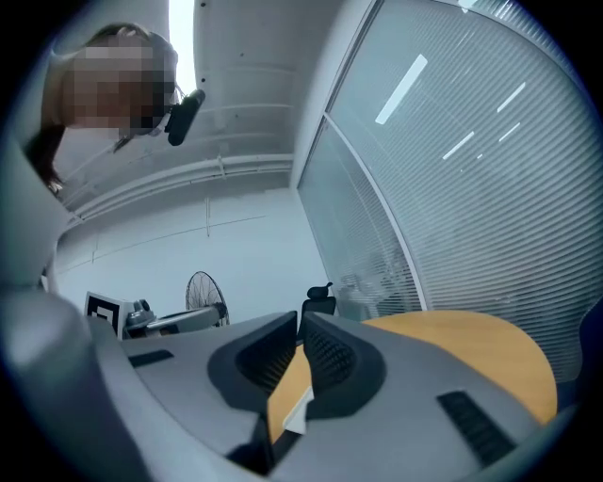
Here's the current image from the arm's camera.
Point (204,259) lies at roughly 1.62 m from the camera.
Point (305,164) is at a depth of 1.62 m.
Subtracting the depth of point (349,287) from that of point (256,174) gives 1.00 m.
The segment joining point (343,124) and point (256,174) has a length of 1.81 m.
In this image, the depth of point (413,151) is roughly 0.54 m.
Measured from the camera, point (178,168) is 1.38 m away.
The camera sees point (343,124) at a depth of 0.91 m.
